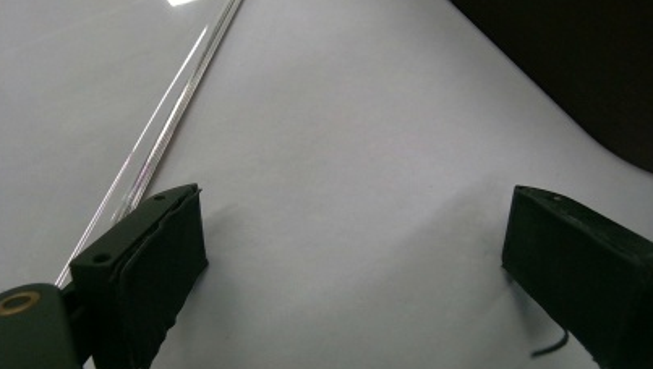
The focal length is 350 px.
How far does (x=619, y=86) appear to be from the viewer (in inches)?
3.99

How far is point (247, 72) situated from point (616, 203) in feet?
0.42

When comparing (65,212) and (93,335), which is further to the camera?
(65,212)

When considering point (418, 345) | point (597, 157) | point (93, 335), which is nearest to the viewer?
point (93, 335)

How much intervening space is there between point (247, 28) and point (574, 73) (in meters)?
0.11

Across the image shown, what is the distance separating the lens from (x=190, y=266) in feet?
0.27

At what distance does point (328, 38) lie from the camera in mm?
132

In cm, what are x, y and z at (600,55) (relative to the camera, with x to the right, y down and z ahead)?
(7.9, -3.7, 10.1)

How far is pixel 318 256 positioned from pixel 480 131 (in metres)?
0.07

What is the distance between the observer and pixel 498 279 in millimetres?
102

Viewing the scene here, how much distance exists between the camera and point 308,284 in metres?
0.10

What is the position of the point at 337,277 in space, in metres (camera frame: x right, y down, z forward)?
(0.003, 0.027, 0.102)

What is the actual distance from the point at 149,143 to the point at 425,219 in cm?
9.3

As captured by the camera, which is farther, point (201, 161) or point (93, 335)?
point (201, 161)

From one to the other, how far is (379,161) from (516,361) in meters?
0.07

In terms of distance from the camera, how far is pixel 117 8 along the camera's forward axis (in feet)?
0.45

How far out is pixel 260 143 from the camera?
116 mm

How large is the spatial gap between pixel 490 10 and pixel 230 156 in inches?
4.08

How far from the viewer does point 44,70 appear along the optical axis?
0.413 feet

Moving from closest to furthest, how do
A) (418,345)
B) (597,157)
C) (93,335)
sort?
(93,335), (418,345), (597,157)

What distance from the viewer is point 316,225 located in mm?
107

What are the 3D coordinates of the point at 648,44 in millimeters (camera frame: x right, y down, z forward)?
(82, -36, 90)

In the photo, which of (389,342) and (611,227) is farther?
(389,342)
